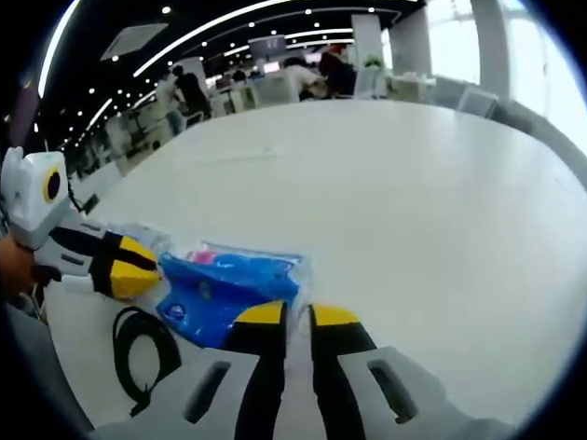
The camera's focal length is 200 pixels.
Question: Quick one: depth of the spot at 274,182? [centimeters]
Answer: 29.8 centimeters

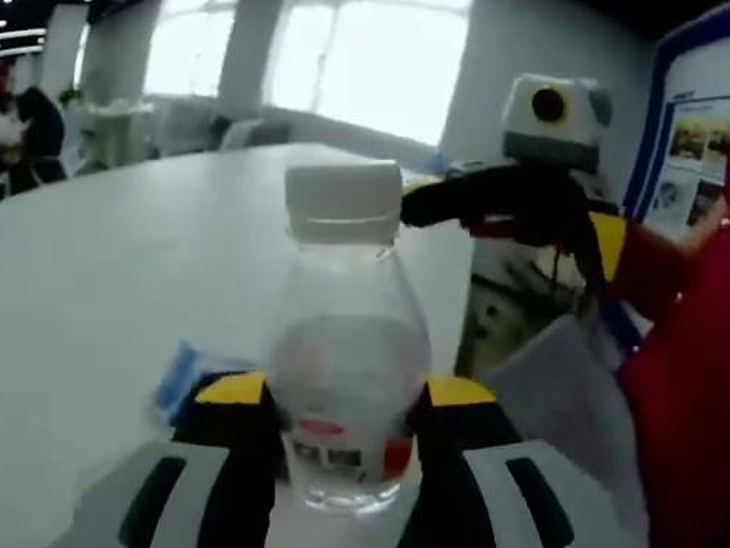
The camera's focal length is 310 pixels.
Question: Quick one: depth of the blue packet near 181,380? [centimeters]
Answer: 27.8 centimeters

